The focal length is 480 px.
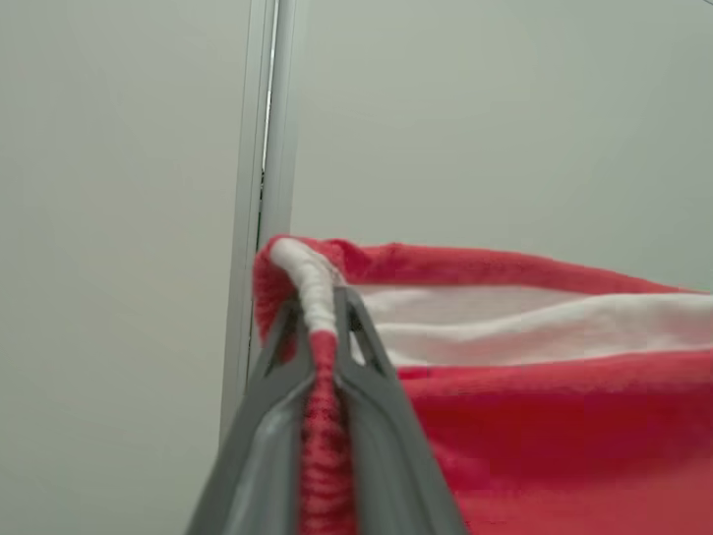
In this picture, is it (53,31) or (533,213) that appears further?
(533,213)

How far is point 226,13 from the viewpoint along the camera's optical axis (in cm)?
56.5

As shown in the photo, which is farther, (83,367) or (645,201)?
(645,201)

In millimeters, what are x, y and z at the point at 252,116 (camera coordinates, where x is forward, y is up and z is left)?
(592, 189, 129)

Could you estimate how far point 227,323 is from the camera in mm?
610

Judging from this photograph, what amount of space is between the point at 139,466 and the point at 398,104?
0.586m

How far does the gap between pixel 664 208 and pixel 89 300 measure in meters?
1.041

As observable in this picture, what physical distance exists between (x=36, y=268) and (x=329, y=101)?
0.405 metres

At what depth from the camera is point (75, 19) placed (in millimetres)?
494

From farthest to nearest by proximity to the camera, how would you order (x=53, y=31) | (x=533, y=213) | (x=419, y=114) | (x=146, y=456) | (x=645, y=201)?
(x=645, y=201)
(x=533, y=213)
(x=419, y=114)
(x=146, y=456)
(x=53, y=31)

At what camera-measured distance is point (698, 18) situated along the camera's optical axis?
0.972 m

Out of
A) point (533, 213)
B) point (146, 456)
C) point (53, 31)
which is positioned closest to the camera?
point (53, 31)

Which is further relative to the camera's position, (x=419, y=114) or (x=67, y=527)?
(x=419, y=114)

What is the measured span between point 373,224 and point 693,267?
0.803 m

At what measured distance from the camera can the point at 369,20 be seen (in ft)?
2.122

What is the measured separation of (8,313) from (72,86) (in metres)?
0.255

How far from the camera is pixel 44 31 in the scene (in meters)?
0.482

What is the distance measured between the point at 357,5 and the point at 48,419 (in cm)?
63.8

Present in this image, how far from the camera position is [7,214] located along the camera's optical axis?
48.4 cm

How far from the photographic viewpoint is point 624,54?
884 mm

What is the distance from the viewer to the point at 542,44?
2.597 feet

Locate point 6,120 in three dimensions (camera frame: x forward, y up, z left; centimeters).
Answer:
(47.5, 15.3, 36.2)

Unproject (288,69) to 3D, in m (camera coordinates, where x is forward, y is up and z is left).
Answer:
(0.604, 0.252, 0.085)
